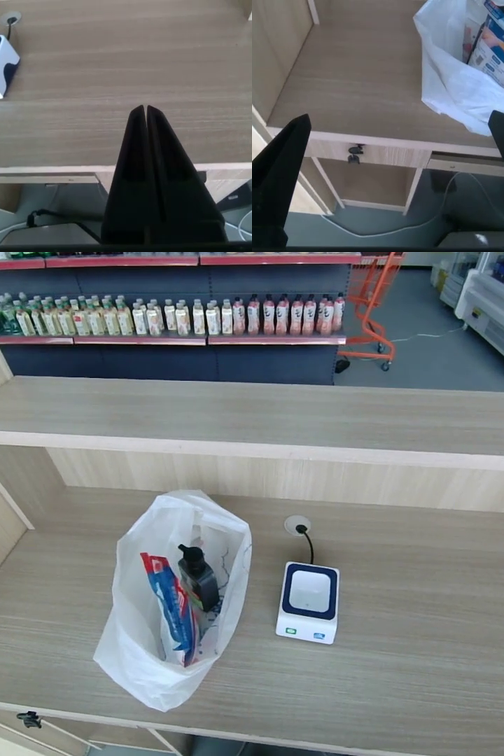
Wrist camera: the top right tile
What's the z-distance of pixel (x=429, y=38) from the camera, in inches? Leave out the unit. 17
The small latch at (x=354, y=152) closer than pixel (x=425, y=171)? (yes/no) yes
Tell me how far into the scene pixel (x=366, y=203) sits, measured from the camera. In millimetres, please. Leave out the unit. 923
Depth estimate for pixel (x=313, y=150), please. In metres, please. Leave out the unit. 0.51
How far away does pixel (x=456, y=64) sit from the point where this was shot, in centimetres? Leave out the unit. 37
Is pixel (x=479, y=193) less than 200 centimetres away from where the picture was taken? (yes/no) yes
